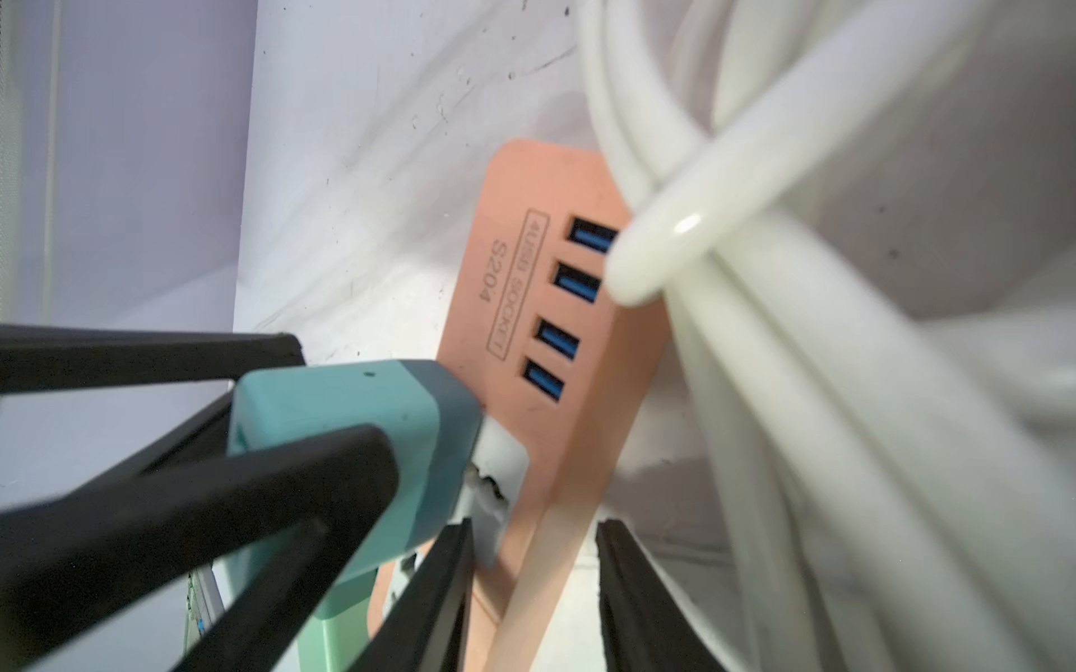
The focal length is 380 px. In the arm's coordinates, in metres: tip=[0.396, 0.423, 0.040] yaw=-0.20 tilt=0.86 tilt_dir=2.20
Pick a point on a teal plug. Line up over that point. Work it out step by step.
Teal plug: at (289, 404)
Where the gripper would land: (534, 543)
Gap right in the image ≈ -0.017 m
Gap up in the image ≈ 0.035 m
Image right, in the arm's axes = (cos(yaw), sin(yaw)) = (cos(-0.20), sin(-0.20)) = (0.980, -0.199)
Image up, in the arm's axes = (-sin(yaw), cos(yaw)) = (0.199, 0.980)
Move = gap right × image right + gap up × image up = -0.017 × (0.980, -0.199) + 0.035 × (0.199, 0.980) = (-0.010, 0.038) m
Goal = tip + move = (0.396, 0.423) + (-0.010, 0.038) = (0.386, 0.461) m
Distance to move = √((-0.010)² + 0.038²) = 0.039 m
Already lined up (within 0.02 m)? 0.039 ≥ 0.02, so no
